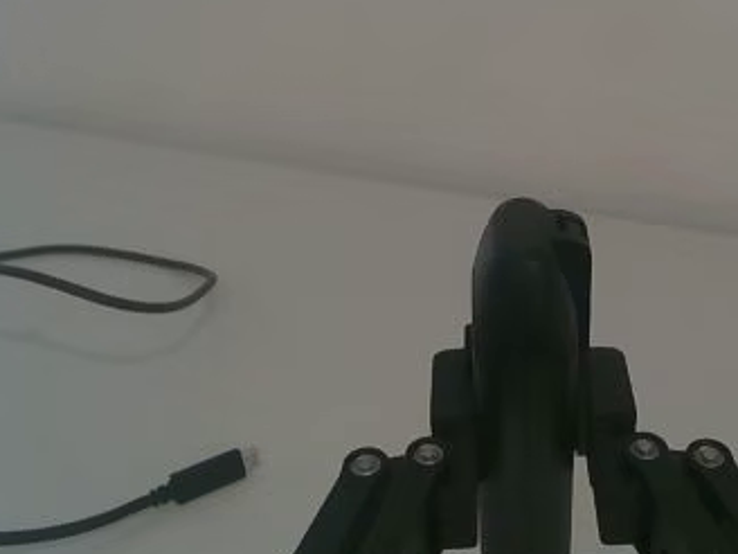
(1) Tell me the distance from the camera to pixel (151, 221). Tell me briefly.
Solution: The depth of pixel (151, 221) is 23.4 inches.
(2) Say whether pixel (75, 179) is located less than 20 inches from the camera that shot this. Yes or no?
Solution: No.
(3) Which is the closer of the two, pixel (318, 420) or pixel (714, 510)? Answer in a sentence.
Solution: Between pixel (318, 420) and pixel (714, 510), the one that comes first in depth is pixel (714, 510).
(4) Pixel (606, 399) — depth? Tell me briefly.
Solution: Pixel (606, 399) sits 6.1 inches from the camera.
(5) how far pixel (448, 478) from pixel (75, 179)
Answer in a sentence.
Solution: A straight line from pixel (448, 478) to pixel (75, 179) would be 22.5 inches long.
